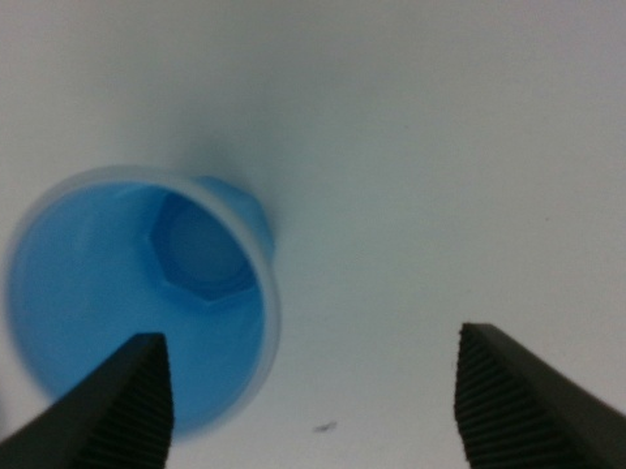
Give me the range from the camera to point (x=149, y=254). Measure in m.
approx. 0.203 m

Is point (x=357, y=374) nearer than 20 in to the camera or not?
yes

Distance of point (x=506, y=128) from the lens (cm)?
approx. 19.5 cm

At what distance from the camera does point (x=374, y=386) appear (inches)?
approx. 8.4 in

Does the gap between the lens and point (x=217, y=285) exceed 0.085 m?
yes

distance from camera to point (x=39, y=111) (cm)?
approx. 20.4 cm

